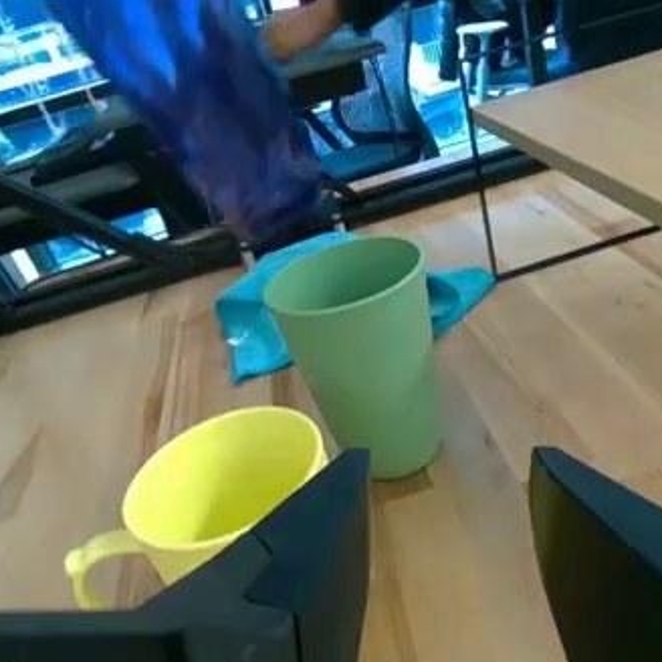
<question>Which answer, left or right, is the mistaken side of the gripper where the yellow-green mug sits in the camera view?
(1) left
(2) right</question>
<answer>(2)</answer>
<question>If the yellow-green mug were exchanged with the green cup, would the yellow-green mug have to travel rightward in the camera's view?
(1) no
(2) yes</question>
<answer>(2)</answer>
